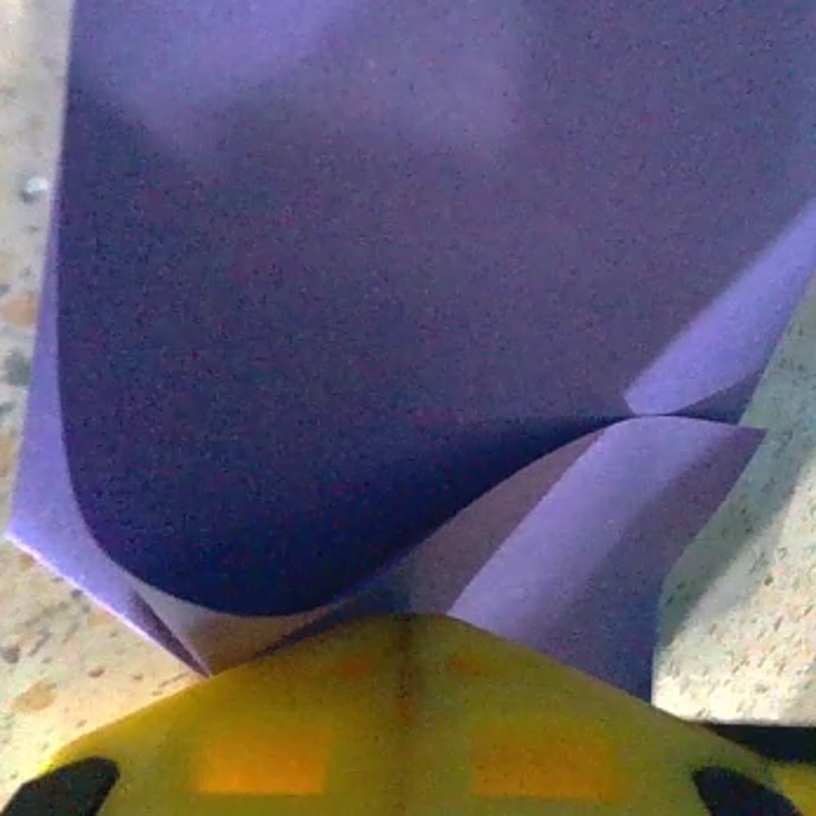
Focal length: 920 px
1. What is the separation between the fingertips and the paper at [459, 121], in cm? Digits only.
5.6
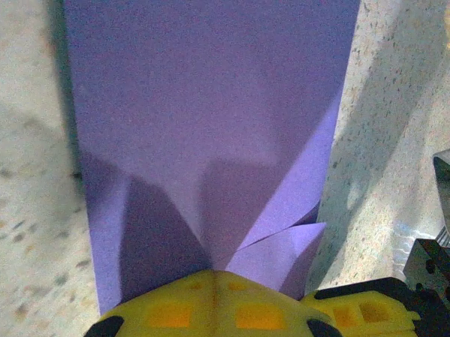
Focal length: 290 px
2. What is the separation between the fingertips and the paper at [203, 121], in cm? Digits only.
5.3
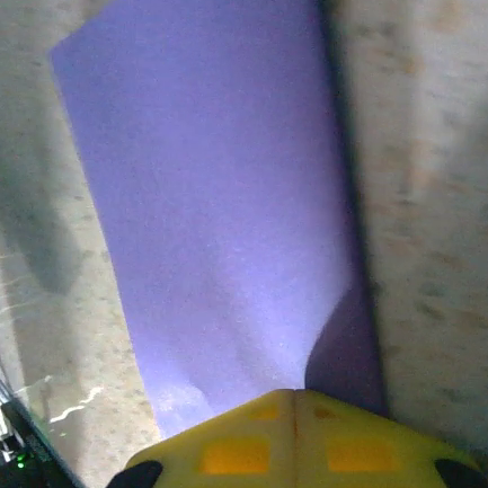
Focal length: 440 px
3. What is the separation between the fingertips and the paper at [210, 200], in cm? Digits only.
4.9
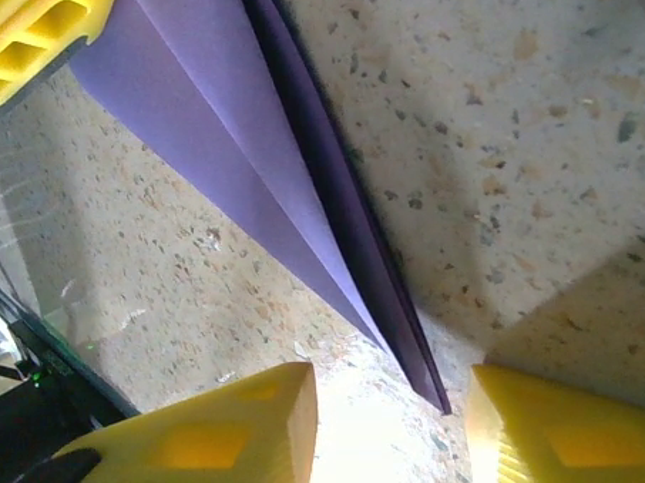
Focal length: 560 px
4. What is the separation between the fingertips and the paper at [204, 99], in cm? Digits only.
6.6
